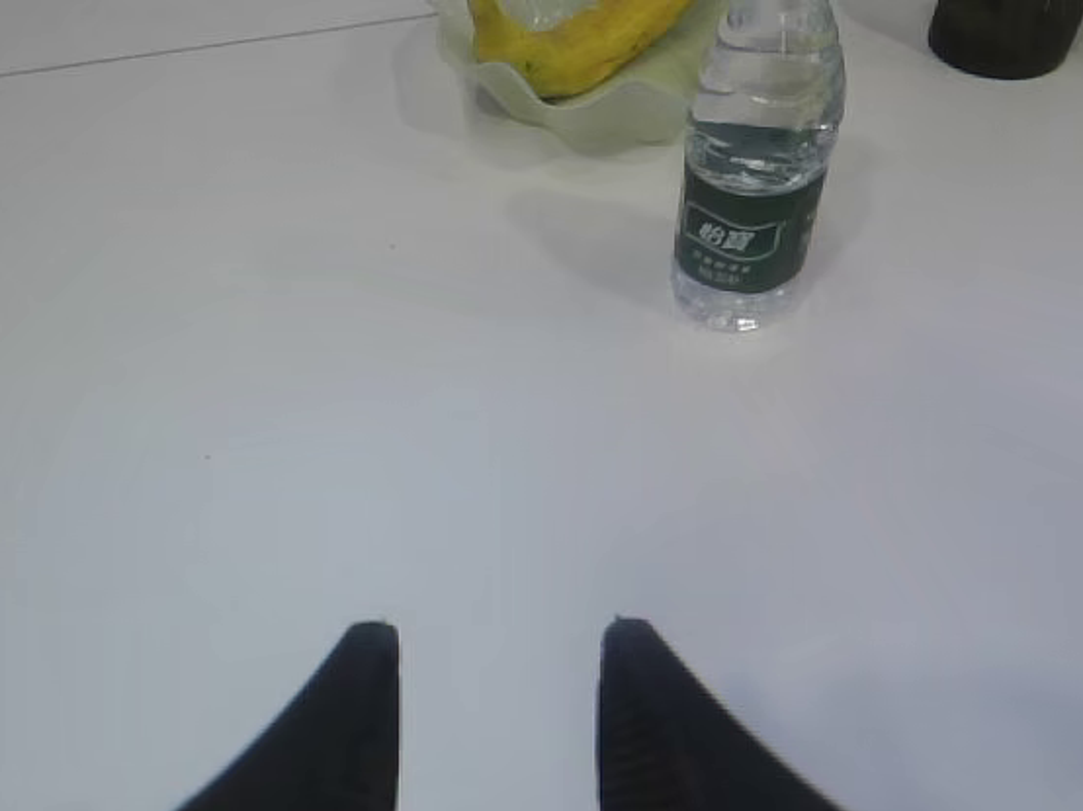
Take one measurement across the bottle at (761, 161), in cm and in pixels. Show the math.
Physical size: about 5.9 cm
Edges: (685, 142), (825, 177)
Apparent size = sqrt((825 - 685)^2 + (177 - 142)^2) = 144 px
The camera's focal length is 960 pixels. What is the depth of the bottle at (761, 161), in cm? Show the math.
Distance = focal length * physical size / apparent size = 960 * 5.9 / 144 = 39.3 cm
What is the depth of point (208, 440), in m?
0.436
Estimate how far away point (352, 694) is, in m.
0.097
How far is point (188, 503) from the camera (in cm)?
41.5
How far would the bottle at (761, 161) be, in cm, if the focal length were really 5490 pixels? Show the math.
Distance = focal length * physical size / apparent size = 5490 * 5.9 / 144 = 224.9 cm
